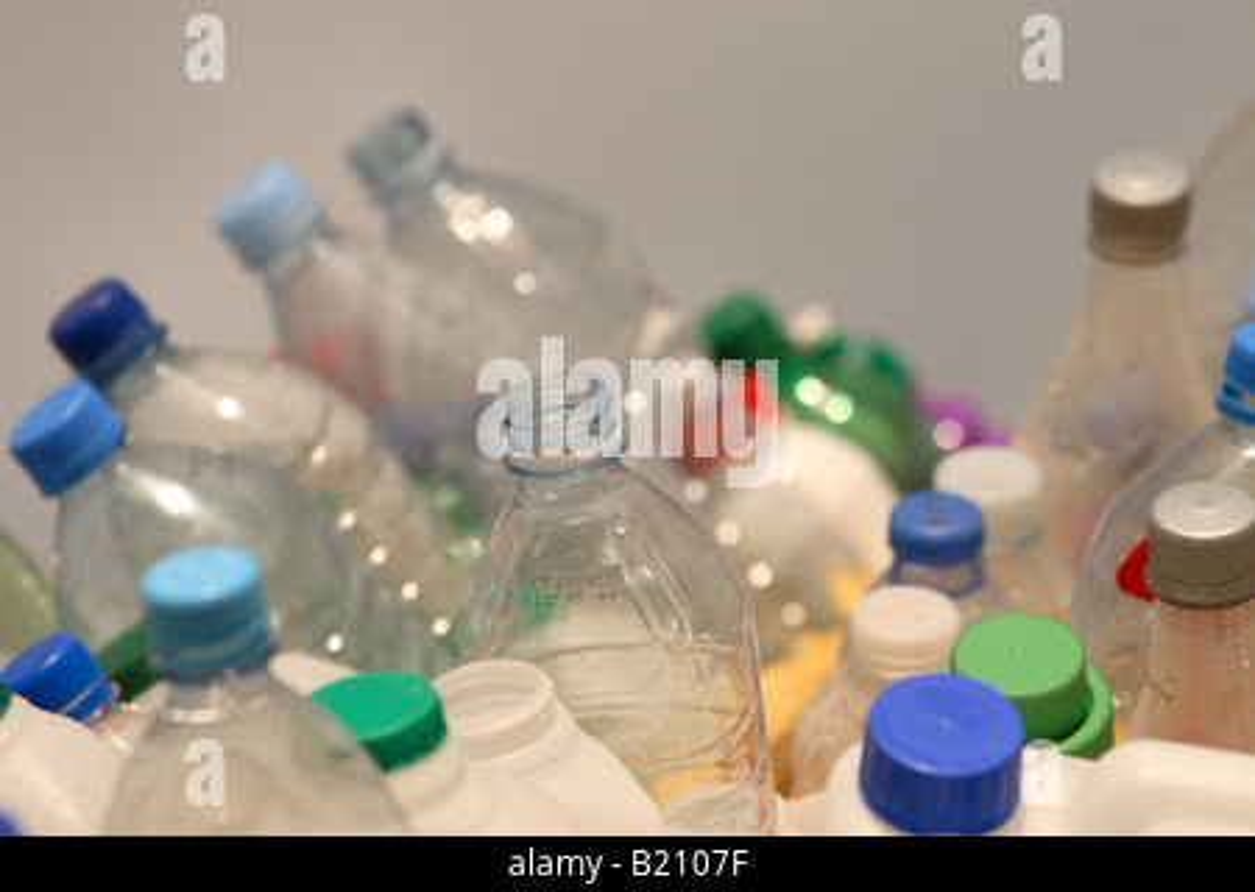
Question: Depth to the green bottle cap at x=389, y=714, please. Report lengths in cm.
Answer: 62.8 centimeters

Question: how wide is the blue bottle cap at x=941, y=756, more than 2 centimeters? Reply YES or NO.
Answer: YES

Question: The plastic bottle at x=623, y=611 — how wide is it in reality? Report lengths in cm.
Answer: 8.2 centimeters

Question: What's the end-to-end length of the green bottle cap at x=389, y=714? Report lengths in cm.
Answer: 3.4 centimeters

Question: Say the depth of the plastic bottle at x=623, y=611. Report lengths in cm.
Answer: 73.9 centimeters

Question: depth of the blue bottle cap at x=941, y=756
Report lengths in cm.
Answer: 61.5 centimeters

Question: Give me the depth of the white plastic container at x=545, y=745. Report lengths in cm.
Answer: 66.6 centimeters

